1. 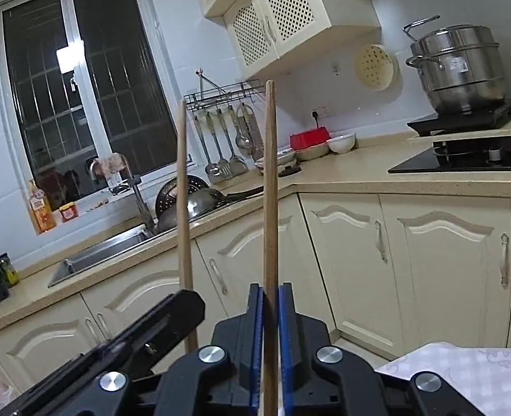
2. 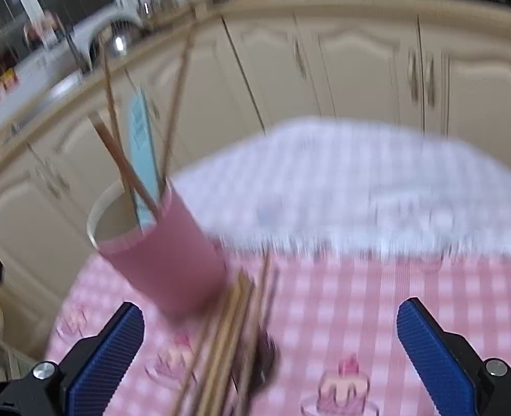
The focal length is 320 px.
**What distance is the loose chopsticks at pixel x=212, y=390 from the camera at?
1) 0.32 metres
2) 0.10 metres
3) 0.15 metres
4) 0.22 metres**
4

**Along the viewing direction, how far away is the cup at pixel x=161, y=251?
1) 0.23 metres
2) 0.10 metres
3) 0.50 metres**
1

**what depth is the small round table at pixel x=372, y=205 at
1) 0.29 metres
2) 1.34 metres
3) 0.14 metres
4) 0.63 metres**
1

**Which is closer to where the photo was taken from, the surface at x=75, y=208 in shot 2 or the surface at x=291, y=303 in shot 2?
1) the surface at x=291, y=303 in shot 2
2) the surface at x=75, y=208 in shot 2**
1

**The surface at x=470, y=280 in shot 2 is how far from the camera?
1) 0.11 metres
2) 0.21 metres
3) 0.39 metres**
2

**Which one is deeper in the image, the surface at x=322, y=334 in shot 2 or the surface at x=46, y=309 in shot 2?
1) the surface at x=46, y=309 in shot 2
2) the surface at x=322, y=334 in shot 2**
1

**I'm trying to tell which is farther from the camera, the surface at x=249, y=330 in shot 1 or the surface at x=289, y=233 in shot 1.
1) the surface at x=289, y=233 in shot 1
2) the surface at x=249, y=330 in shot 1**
1

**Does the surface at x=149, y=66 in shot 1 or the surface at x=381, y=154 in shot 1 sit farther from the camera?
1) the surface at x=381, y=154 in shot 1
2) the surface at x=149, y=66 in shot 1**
2

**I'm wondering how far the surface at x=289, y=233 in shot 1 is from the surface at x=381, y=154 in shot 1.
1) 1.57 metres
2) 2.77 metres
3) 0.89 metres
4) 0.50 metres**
4

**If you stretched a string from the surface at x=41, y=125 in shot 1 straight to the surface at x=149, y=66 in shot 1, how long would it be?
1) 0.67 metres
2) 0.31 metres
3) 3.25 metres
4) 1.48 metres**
1

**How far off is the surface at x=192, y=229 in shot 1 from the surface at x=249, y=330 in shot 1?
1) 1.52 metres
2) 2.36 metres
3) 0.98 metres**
3

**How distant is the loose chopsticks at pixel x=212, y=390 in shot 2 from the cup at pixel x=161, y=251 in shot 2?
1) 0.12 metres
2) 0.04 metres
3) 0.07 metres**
1

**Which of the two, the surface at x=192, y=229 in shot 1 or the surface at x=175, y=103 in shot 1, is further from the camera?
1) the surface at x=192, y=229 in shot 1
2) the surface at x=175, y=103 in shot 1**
2

